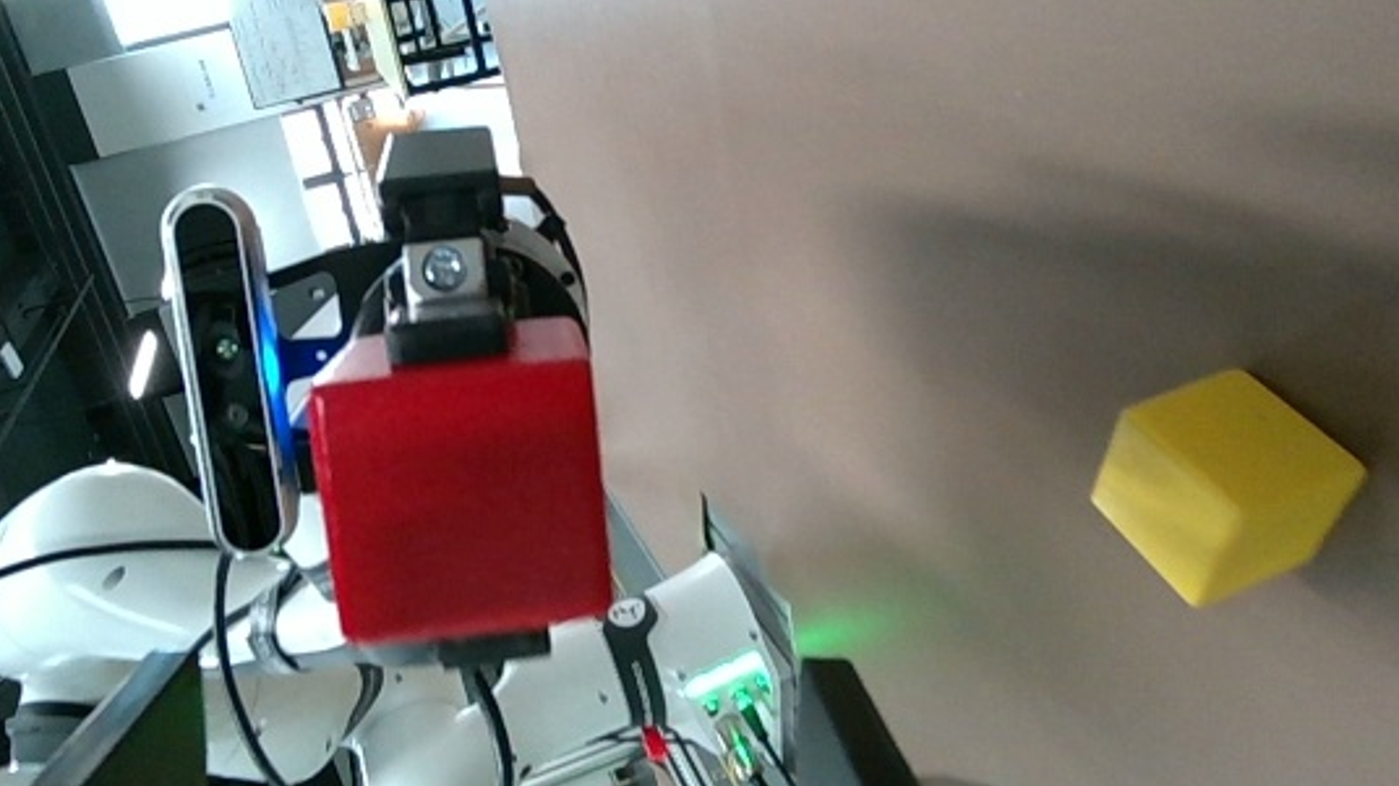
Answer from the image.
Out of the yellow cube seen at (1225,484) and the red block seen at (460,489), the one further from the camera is the yellow cube.
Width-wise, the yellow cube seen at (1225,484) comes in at 7 centimeters.
